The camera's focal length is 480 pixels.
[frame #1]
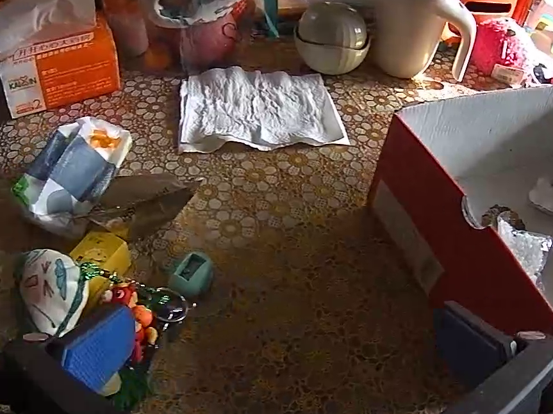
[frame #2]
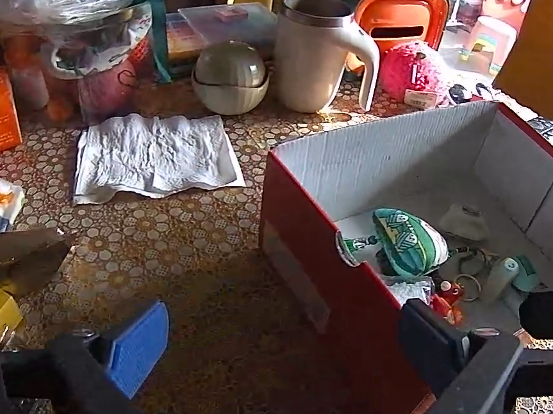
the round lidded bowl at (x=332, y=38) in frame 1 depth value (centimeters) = 52.8
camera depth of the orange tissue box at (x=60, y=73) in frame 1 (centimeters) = 45.7
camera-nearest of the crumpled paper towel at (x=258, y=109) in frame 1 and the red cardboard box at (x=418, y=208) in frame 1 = red cardboard box
